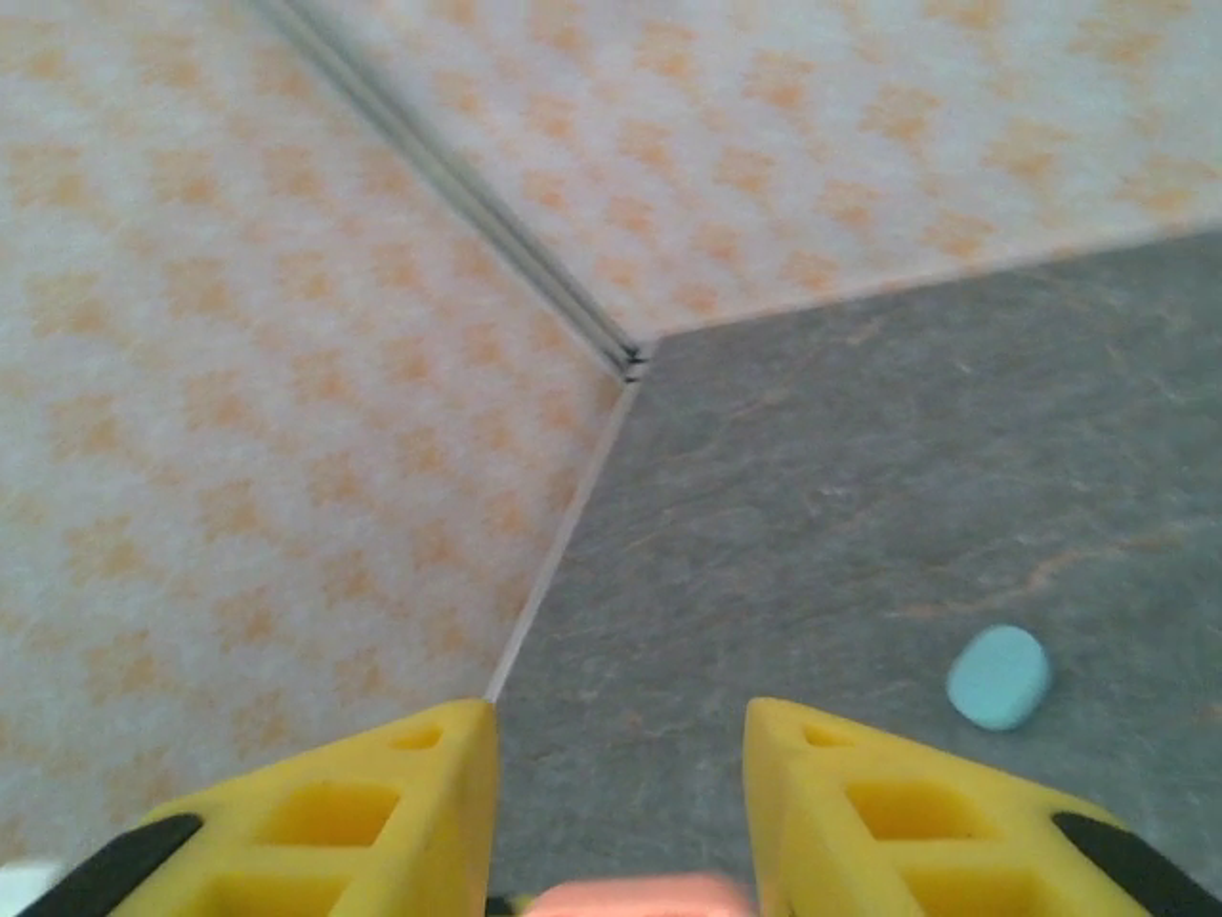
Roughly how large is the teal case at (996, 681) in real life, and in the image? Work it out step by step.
True size ≈ 5.9 cm
Edges: (967, 719), (1032, 637)
Apparent size = √((1032 - 967)² + (719 - 637)²) = 105 px
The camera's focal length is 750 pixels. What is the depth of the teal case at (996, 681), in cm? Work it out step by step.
Distance = focal length · true size / apparent size = 750 · 5.9 / 105 = 42.1 cm
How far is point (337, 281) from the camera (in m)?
0.71
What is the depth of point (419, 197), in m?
0.78
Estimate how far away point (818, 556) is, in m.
0.57
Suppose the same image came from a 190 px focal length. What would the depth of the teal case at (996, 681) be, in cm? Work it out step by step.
Distance = focal length · true size / apparent size = 190 · 5.9 / 105 = 10.7 cm
